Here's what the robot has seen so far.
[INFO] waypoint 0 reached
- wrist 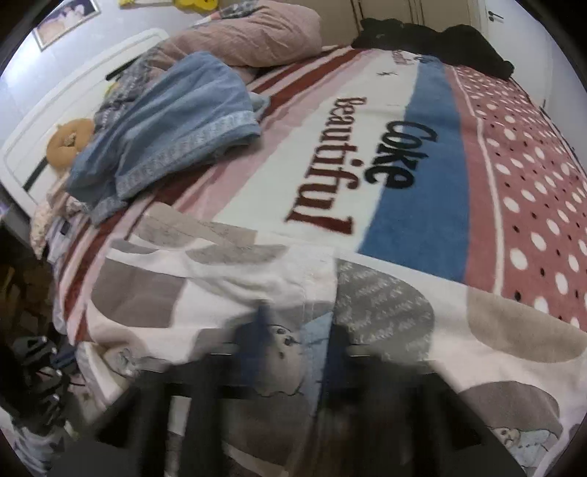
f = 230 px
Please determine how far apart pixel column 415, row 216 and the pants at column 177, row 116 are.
Approximately 12.3 inches.
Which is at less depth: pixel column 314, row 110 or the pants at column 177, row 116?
It looks like the pants at column 177, row 116 is nearer.
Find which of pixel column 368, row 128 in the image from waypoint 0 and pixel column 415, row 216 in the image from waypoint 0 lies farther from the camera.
Farther: pixel column 368, row 128 in the image from waypoint 0
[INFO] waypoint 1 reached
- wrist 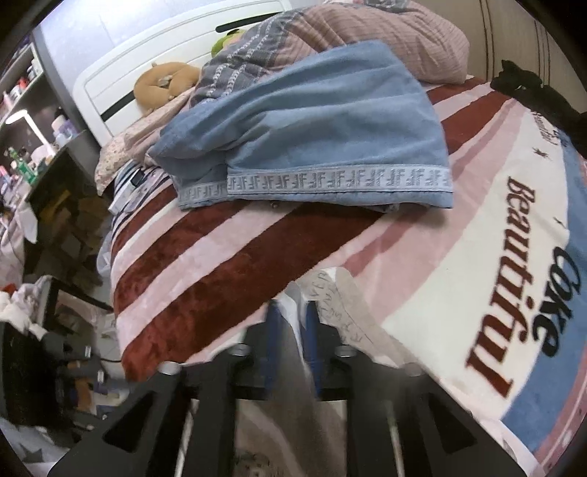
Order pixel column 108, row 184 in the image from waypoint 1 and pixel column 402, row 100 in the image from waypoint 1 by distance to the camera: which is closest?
Pixel column 402, row 100 in the image from waypoint 1 is nearer.
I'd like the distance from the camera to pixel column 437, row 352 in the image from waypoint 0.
Roughly 3.8 inches.
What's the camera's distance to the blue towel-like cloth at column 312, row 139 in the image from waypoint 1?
8.0 inches from the camera.
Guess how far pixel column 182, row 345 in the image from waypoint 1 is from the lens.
Close to 7.6 inches.
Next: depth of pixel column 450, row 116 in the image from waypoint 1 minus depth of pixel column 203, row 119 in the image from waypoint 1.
3.7 inches farther.
